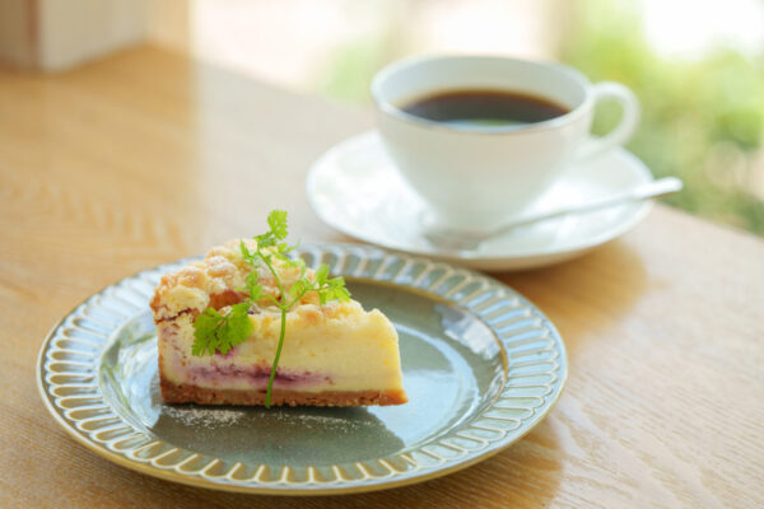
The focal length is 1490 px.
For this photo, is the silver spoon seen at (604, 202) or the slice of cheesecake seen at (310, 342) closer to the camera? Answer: the slice of cheesecake
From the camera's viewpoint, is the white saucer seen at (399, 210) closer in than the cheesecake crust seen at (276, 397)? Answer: no
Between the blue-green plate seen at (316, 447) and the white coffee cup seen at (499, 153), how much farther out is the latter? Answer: 13.3 centimetres
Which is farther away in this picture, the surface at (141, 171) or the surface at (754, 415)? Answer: the surface at (141, 171)
